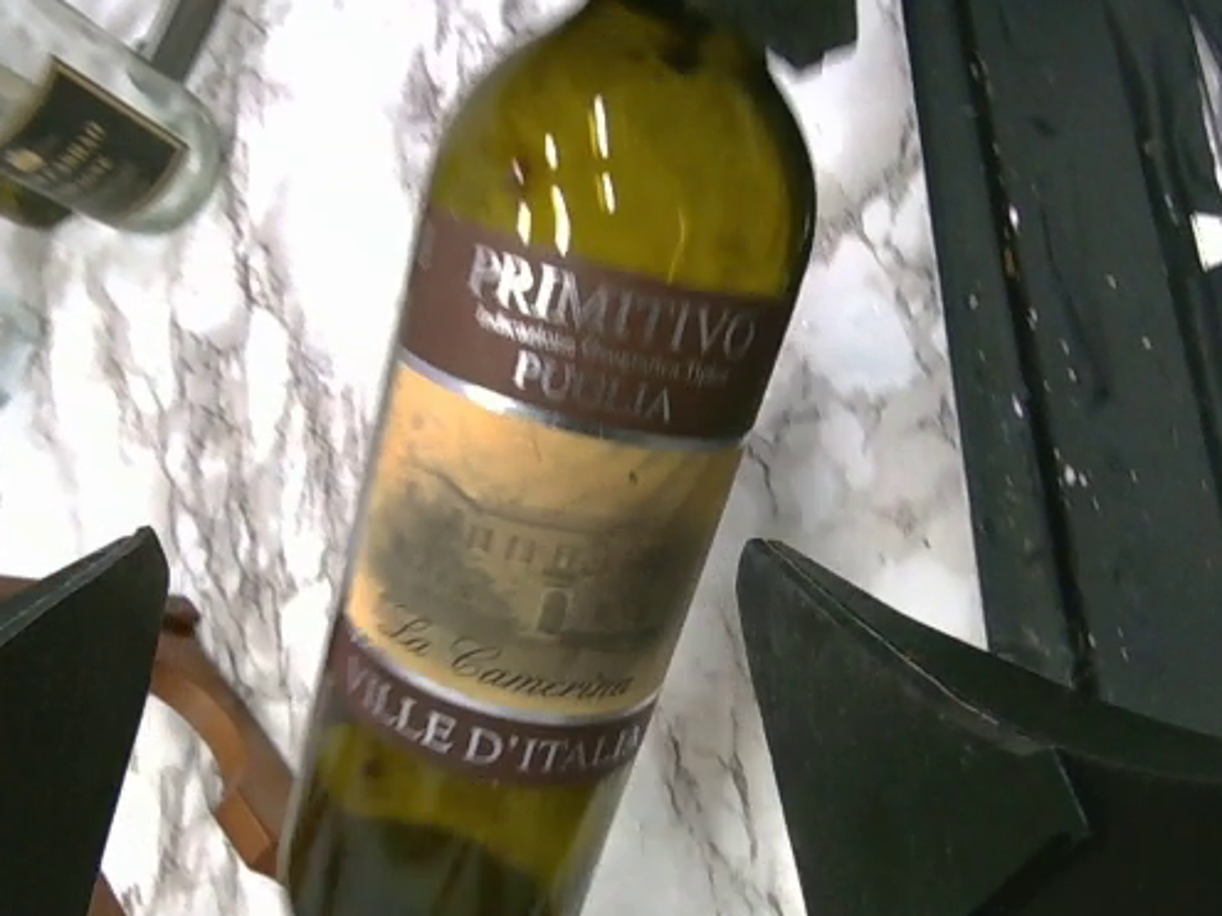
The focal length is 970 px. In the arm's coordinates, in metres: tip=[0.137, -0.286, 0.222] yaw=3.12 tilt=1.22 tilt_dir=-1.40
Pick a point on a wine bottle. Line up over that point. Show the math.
Wine bottle: pixel (33, 97)
Going straight down, the gripper lands at: (535, 589)
Offset right in the image ≈ -0.261 m
Offset up in the image ≈ 0.235 m
Image right, in the arm's axes = (cos(yaw), sin(yaw)) = (cos(3.12), sin(3.12)) = (-1.000, 0.022)
Image up, in the arm's axes = (-sin(yaw), cos(yaw)) = (-0.022, -1.000)
Move = offset right * image right + offset up * image up = -0.261 * (-1.000, 0.022) + 0.235 * (-0.022, -1.000) = (0.256, -0.241) m
Target = tip + move = (0.137, -0.286) + (0.256, -0.241) = (0.393, -0.527) m
Distance to move = sqrt(0.256^2 + (-0.241)^2) = 0.352 m
Lined up to begin with (within 0.02 m)? 0.352 >= 0.02, so no
